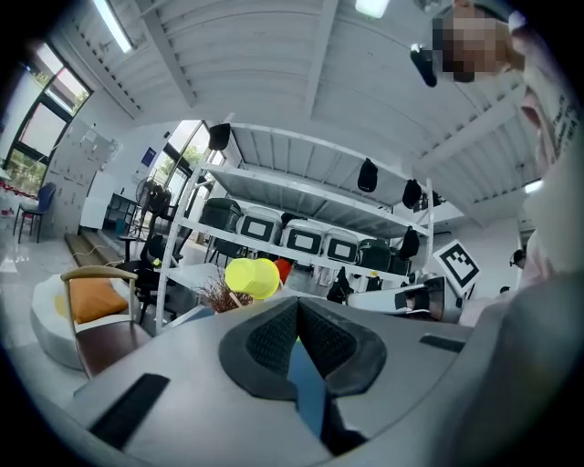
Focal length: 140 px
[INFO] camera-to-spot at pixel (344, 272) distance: 77.2 cm
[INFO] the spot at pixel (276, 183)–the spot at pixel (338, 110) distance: 152.5 cm
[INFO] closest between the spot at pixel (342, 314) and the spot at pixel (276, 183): the spot at pixel (342, 314)
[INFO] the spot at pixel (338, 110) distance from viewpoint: 139.7 cm
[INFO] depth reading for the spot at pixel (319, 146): 97.8 cm
